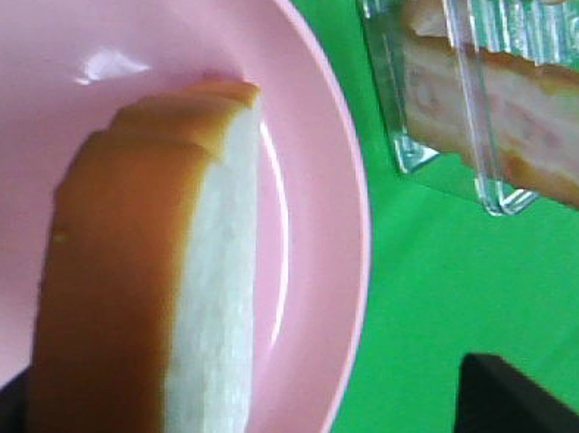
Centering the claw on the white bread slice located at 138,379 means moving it 1.4 centimeters to the left and 2.6 centimeters up.
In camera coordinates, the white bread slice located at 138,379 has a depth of 8.2 centimeters.
